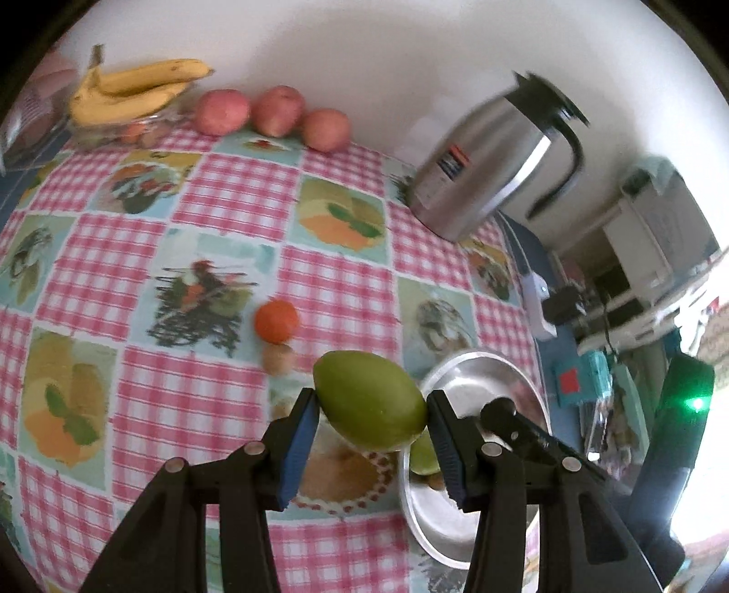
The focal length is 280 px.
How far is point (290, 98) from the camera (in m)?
0.280
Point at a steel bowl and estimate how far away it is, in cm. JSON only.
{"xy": [474, 379], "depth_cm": 29.6}
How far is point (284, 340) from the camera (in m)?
0.206
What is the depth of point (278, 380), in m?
0.210
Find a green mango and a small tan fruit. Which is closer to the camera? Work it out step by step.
Green mango: pixel (372, 402), depth ≈ 10.1 cm
Small tan fruit: pixel (278, 358), depth ≈ 19.6 cm
Compare the depths: 10.1 < 19.6
Closer: green mango
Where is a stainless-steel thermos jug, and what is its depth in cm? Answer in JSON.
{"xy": [483, 164], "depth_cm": 28.2}
